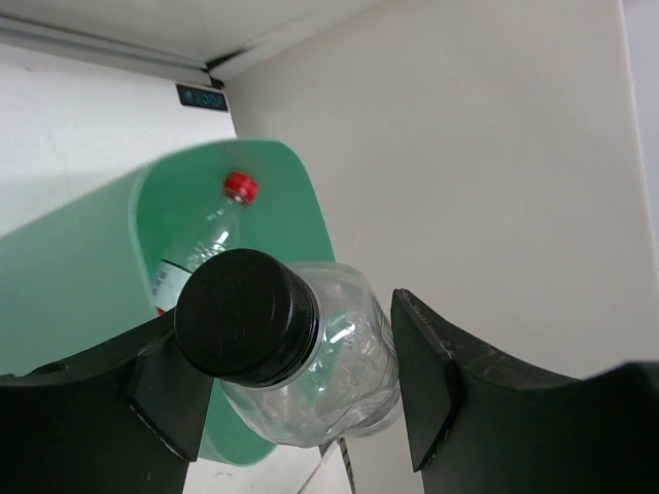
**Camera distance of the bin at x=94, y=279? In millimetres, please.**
229 millimetres

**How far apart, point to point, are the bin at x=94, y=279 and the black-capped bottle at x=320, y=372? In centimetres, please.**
17.1 centimetres

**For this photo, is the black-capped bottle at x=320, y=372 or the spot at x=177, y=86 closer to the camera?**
the black-capped bottle at x=320, y=372

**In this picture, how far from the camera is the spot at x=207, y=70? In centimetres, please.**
68.8 centimetres

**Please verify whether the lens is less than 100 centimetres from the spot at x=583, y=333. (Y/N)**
Y

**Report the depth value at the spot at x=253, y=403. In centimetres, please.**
11.9 centimetres

